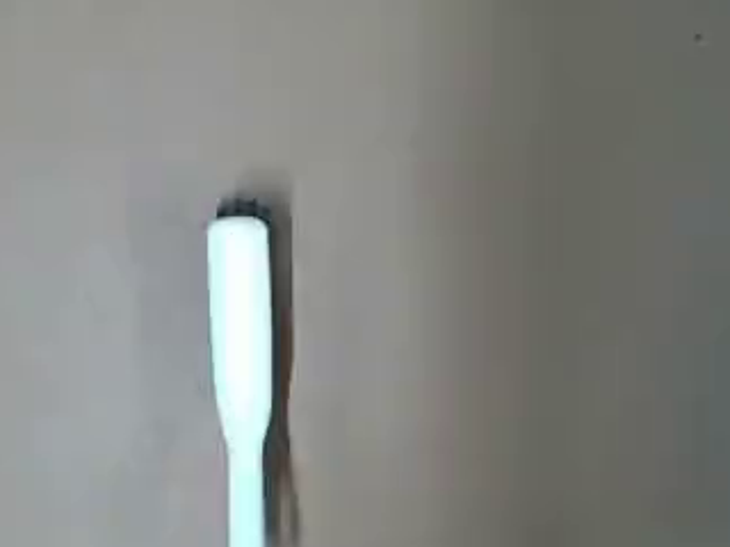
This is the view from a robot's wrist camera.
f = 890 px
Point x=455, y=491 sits 64 centimeters from the camera.
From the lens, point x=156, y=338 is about 61 centimeters away.
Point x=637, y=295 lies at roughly 63 centimeters from the camera.
